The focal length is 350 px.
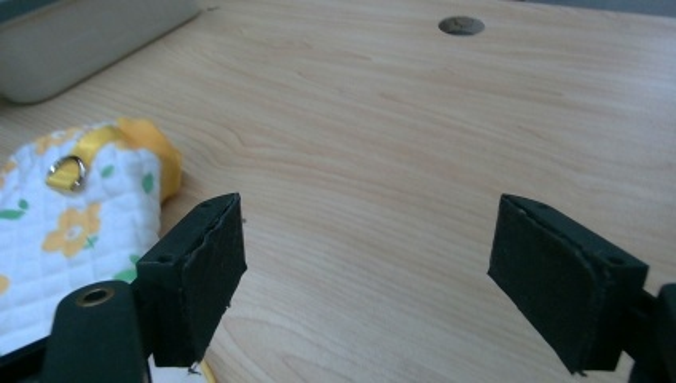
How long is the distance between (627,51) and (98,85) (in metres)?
0.526

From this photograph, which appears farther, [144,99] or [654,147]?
[144,99]

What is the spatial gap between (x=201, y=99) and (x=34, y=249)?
199mm

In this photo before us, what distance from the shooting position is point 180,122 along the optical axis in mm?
307

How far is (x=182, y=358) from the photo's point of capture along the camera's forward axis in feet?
0.222

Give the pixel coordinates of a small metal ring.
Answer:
(66,168)

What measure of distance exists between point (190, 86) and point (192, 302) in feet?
1.077

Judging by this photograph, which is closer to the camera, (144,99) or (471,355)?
(471,355)

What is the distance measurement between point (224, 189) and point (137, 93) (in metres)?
0.182

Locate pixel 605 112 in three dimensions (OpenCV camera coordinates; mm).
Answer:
(210, -62, 270)

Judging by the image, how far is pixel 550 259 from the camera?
0.243 feet

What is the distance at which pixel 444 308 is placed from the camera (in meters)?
0.179

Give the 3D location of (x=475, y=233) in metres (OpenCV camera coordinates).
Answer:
(0.083, 0.026, 0.207)

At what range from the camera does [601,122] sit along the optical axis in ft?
0.863

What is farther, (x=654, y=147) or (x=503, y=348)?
(x=654, y=147)

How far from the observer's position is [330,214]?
0.740ft

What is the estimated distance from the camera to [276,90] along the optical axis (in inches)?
12.93

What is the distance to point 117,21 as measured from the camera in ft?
1.223
